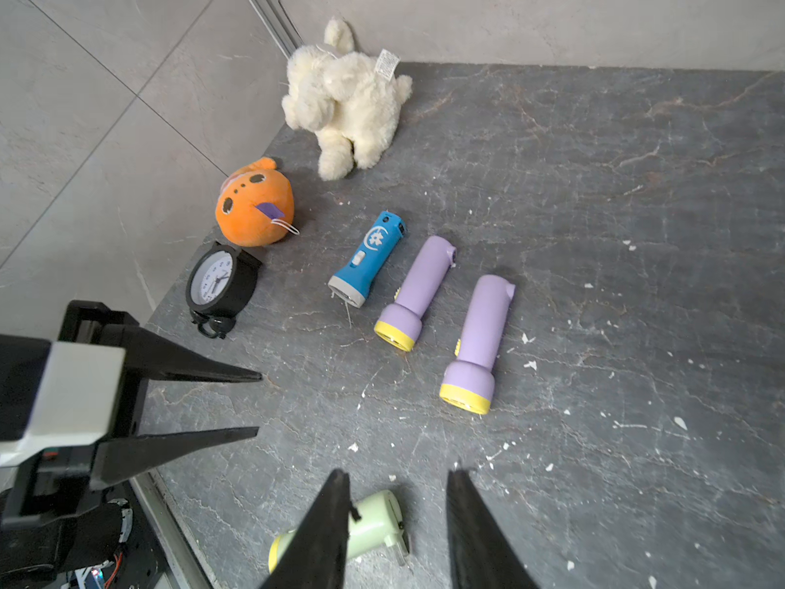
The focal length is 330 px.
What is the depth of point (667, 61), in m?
0.37
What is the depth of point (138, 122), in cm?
55.3
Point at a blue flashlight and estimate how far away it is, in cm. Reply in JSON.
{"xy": [351, 281], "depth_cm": 38.0}
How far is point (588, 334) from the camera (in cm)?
29.9
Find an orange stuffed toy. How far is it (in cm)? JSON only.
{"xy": [256, 199], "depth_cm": 45.0}
